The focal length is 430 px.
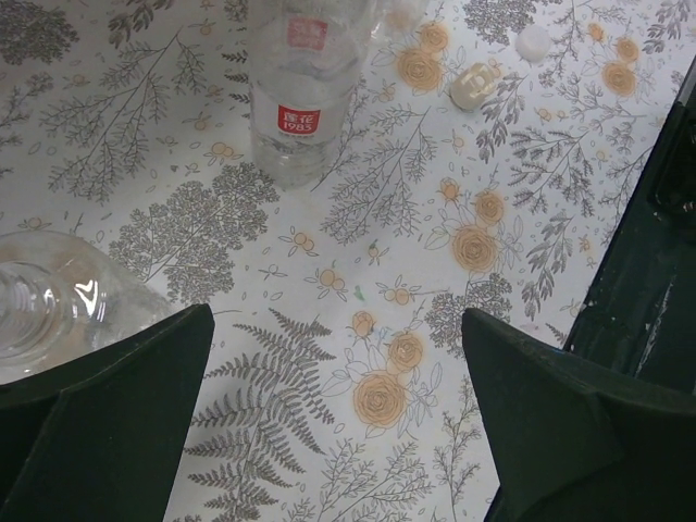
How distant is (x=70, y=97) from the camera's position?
1.048 feet

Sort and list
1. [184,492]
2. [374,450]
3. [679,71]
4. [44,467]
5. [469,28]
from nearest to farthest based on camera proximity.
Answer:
[44,467], [184,492], [374,450], [469,28], [679,71]

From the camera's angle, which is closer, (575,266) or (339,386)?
(339,386)

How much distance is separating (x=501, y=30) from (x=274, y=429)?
0.42 metres

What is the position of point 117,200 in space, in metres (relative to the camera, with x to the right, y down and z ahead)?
(-0.162, -0.047, 0.310)

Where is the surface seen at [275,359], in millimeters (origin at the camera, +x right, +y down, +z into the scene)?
(-46, 68, 308)

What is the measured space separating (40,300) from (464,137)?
1.124 feet

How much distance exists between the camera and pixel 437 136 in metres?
0.38

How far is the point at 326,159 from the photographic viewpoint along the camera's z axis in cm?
31.9

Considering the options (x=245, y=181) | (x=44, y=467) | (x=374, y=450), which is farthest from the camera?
(x=245, y=181)

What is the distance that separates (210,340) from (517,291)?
0.945 feet

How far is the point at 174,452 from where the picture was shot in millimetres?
118

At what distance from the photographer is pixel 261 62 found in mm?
216

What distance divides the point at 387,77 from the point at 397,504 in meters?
0.35

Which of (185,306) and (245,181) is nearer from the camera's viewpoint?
(185,306)

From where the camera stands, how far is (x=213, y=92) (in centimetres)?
34.3

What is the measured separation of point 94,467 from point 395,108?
1.162ft

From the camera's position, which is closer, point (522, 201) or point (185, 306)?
point (185, 306)

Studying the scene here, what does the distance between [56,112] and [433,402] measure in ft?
1.17

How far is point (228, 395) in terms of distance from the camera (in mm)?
296

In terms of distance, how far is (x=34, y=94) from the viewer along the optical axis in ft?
1.03

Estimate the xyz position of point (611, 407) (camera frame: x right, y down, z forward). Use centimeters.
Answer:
(4.6, 2.4, 7.1)

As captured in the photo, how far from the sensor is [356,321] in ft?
1.07
